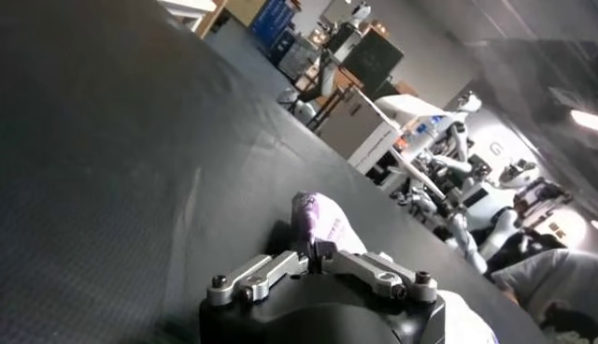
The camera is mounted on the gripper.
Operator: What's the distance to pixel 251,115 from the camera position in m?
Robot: 0.43
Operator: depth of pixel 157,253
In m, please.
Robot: 0.16
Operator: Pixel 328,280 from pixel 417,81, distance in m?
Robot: 6.85
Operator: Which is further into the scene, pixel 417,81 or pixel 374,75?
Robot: pixel 417,81
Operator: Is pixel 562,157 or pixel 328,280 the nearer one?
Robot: pixel 328,280
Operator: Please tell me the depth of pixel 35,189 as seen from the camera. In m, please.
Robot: 0.14
